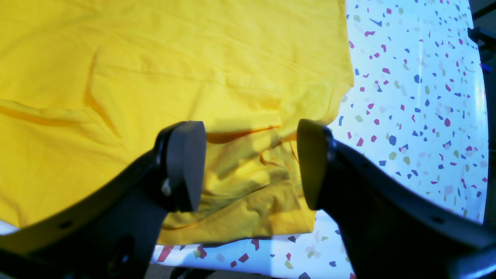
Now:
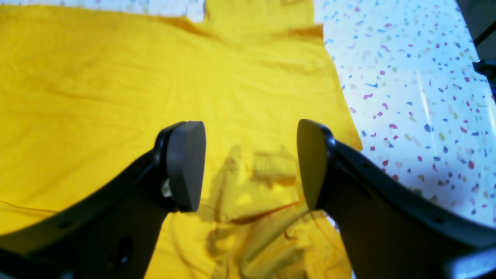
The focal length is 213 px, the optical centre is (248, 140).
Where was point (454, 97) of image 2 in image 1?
[446, 55]
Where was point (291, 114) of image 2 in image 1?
[286, 34]
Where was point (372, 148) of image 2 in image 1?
[362, 88]
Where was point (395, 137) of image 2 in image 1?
[385, 82]
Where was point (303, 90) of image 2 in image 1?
[303, 10]
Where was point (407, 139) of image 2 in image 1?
[396, 86]
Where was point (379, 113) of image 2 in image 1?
[377, 54]
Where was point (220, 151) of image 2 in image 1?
[199, 59]
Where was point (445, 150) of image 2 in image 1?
[427, 103]
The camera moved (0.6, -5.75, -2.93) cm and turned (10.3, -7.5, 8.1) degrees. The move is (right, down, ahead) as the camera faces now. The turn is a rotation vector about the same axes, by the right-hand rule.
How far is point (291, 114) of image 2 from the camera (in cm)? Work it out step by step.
Same point in image 1: (286, 34)
Lens distortion: small
Without the rotation = (286, 34) rotated by (-10.3, 7.5, -8.1) degrees = (300, 70)
Disparity in y = 70 - 114 = -44 px
Pixels from centre = 70 - 140 = -70 px
Depth = (focal length × move down - pixels from centre × move ahead) / disparity = (213 × (-5.75) - (-70) × (-2.93)) / (-44) = (-1224.75 - 205.1) / (-44) = -1429.85 / (-44) = 32.5 cm
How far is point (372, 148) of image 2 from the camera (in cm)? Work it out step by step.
Same point in image 1: (362, 88)
Lens distortion: small
Without the rotation = (362, 88) rotated by (-10.3, 7.5, -8.1) degrees = (389, 107)
Disparity in y = 107 - 148 = -41 px
Pixels from centre = 107 - 140 = -33 px
Depth = (focal length × move down - pixels from centre × move ahead) / disparity = (213 × (-5.75) - (-33) × (-2.93)) / (-41) = (-1224.75 - 96.69) / (-41) = -1321.44 / (-41) = 32.2 cm
